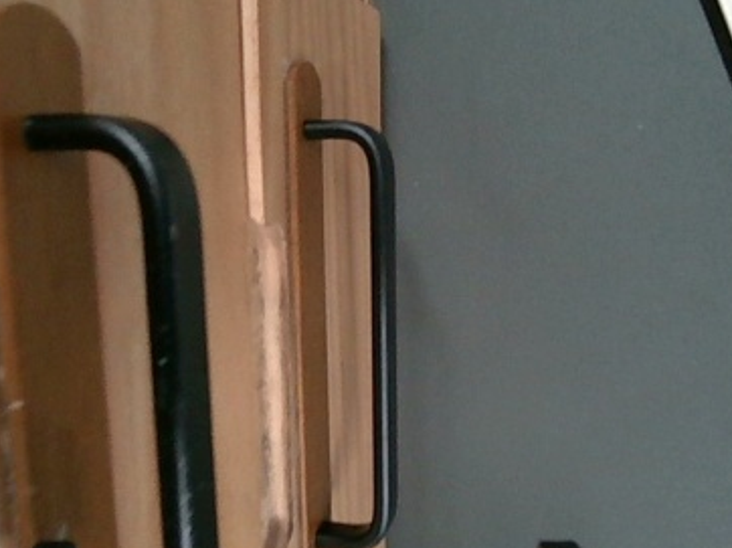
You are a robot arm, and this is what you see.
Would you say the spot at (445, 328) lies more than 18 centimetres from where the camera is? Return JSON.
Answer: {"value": true}
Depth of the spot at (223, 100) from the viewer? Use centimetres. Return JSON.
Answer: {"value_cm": 23.8}
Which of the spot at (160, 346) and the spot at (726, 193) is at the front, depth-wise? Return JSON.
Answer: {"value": "spot at (160, 346)"}
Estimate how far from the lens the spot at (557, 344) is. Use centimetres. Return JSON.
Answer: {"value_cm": 40.3}
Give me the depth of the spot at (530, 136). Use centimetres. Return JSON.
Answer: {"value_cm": 39.0}
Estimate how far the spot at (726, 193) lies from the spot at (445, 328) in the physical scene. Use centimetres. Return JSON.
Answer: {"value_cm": 15.2}
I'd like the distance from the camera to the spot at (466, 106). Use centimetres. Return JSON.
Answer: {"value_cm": 39.6}
